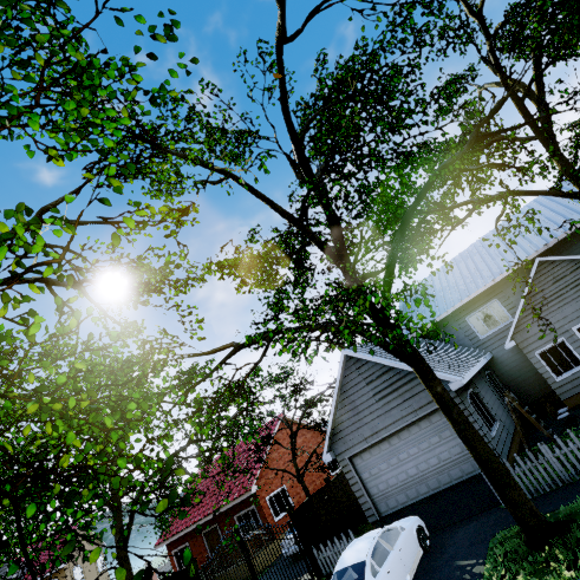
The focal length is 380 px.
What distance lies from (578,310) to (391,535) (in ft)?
39.4

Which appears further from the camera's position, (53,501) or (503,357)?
(503,357)

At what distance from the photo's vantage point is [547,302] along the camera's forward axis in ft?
53.9

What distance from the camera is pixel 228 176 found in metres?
9.82

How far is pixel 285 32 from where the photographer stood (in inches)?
317

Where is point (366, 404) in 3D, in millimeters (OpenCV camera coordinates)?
(3232, 4685, 16029)

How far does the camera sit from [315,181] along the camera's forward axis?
9709 millimetres

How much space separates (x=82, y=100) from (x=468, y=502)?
1492cm

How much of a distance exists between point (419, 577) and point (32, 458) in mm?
10123

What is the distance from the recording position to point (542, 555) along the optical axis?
8.30m

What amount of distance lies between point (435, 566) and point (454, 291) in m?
14.9

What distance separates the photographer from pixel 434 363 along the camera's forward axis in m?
15.9

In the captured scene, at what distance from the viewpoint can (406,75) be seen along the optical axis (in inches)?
477

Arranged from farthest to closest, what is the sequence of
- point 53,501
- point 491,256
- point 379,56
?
point 491,256, point 379,56, point 53,501

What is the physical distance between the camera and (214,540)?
26.0 meters

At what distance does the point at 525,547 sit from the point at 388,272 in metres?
7.11

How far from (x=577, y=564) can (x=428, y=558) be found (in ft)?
15.7

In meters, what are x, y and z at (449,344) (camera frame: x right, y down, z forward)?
(9.00, 2.97, 21.22)

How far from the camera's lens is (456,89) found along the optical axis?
18806mm

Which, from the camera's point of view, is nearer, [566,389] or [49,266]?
[49,266]

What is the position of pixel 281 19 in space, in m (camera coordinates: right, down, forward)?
(-0.17, -5.89, 7.77)

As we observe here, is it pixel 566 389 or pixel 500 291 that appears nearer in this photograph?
pixel 566 389

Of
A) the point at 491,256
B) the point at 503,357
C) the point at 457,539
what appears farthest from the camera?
the point at 491,256
